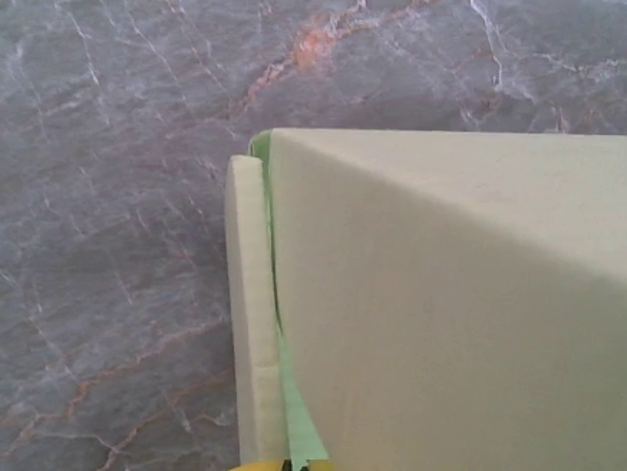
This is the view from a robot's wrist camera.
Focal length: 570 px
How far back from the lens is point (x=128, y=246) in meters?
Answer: 0.138 m
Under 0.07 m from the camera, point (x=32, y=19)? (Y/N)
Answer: N
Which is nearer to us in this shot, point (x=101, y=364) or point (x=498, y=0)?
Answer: point (x=101, y=364)
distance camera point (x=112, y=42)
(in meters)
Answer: 0.155 m
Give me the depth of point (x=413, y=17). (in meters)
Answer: 0.186 m
